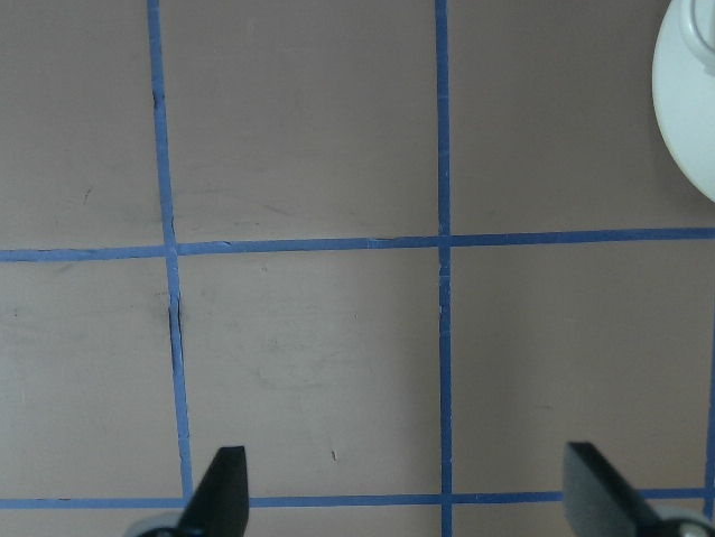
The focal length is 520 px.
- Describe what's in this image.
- A wrist camera view of a flat brownish-grey surface marked into a grid with blue tape, with a rounded white object at the upper right and two dark gripper fingers at the bottom.
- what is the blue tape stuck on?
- a flat brownish-grey surface
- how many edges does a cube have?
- 12
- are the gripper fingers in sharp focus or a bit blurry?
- a bit blurry
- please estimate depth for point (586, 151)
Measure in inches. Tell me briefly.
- The estimated depth of point (586, 151) from the camera is 17.1 inches.
